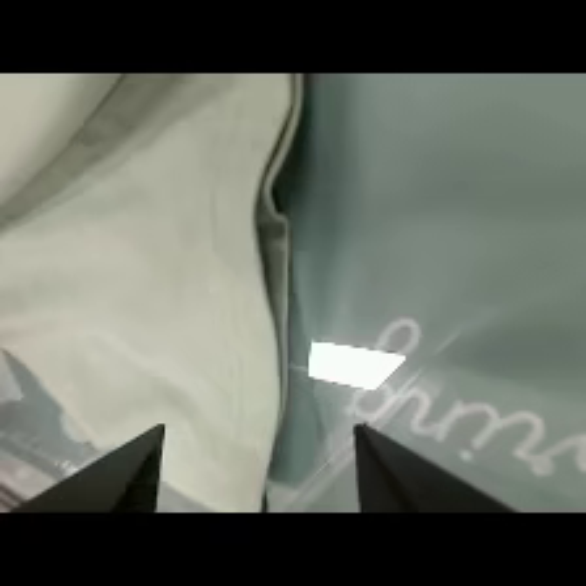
the spot at pixel (294,404) camera distance: 0.221 metres.
the spot at pixel (207,160) depth estimate: 0.183 metres.
distant one of the spot at pixel (166,202), the spot at pixel (338,223): The spot at pixel (166,202).
